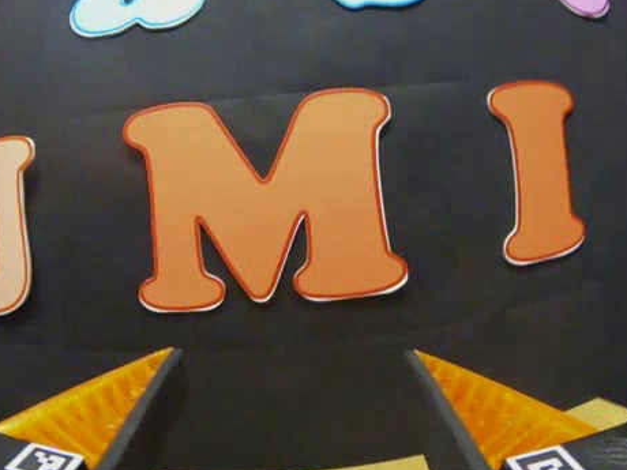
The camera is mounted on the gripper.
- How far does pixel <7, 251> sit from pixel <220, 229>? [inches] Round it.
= 14
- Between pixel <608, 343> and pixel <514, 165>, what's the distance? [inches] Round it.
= 15
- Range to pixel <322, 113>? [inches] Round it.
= 22
